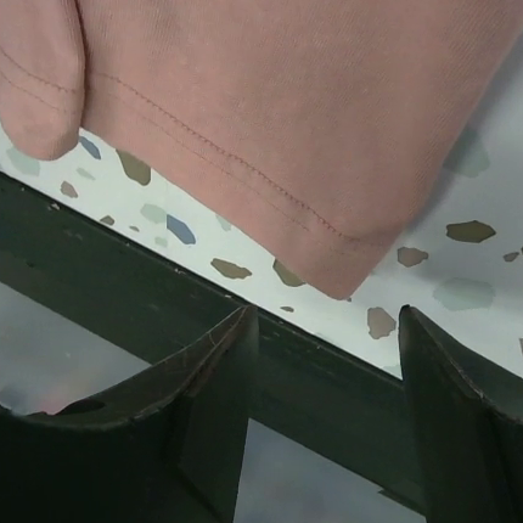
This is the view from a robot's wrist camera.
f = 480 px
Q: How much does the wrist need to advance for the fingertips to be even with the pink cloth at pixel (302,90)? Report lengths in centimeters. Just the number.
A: 3
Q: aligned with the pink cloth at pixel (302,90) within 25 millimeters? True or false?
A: False
